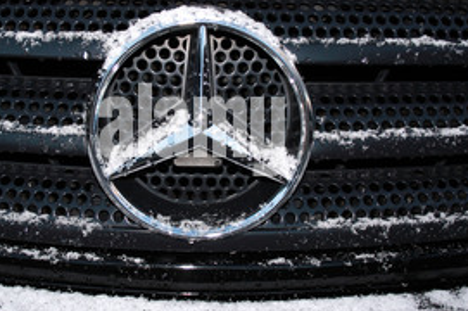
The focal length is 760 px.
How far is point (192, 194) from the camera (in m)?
0.706
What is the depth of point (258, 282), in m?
0.719
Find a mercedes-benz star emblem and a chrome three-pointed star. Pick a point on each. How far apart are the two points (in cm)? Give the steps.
Mercedes-benz star emblem: pixel (199, 126), depth ≈ 65.3 cm
Chrome three-pointed star: pixel (199, 130), depth ≈ 65.3 cm
Offset across the image ≈ 0.3 cm
Depth offset = 65.3 - 65.3 = 0.0 cm
Straight-line distance = sqrt(offset across the image^2 + depth offset^2) = sqrt(0.3^2 + 0.0^2) = 0.3 cm
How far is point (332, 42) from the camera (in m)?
0.694
